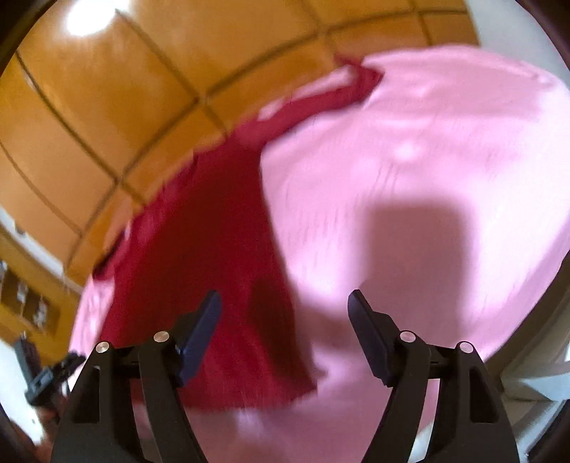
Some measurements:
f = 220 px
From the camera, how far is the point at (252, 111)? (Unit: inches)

21.4 inches

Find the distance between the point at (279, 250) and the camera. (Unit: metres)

0.189 metres

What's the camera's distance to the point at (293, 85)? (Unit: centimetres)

51.0 centimetres

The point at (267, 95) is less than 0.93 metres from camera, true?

Yep

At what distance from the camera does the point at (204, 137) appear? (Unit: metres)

0.567 metres

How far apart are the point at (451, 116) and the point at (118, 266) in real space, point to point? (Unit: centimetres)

68.8 centimetres

